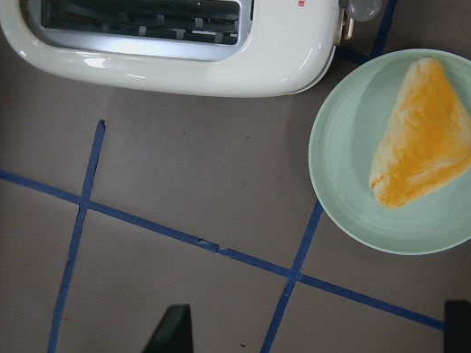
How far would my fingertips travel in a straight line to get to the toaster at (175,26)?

about 21.7 cm

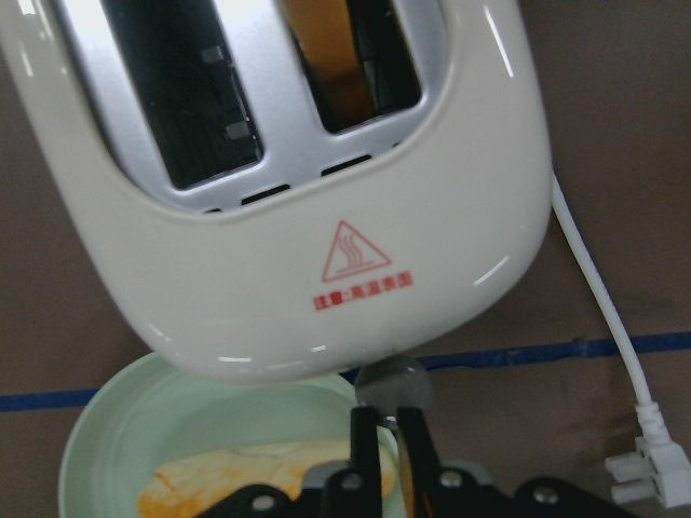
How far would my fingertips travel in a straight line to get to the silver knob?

about 2.3 cm

